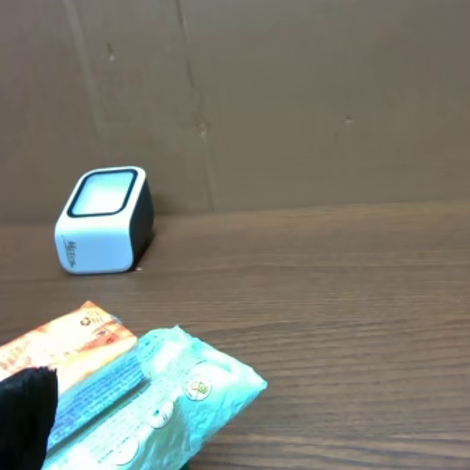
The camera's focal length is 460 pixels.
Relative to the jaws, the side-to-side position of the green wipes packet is 0.056 m to the left.
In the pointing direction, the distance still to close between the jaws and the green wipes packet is 0.066 m.
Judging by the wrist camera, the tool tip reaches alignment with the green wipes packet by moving down.
